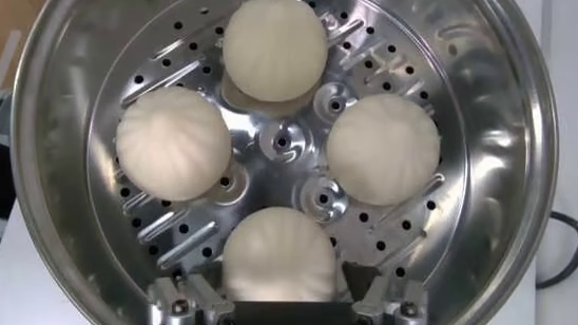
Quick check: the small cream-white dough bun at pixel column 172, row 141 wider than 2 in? yes
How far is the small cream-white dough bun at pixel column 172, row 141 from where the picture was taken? 0.202 m
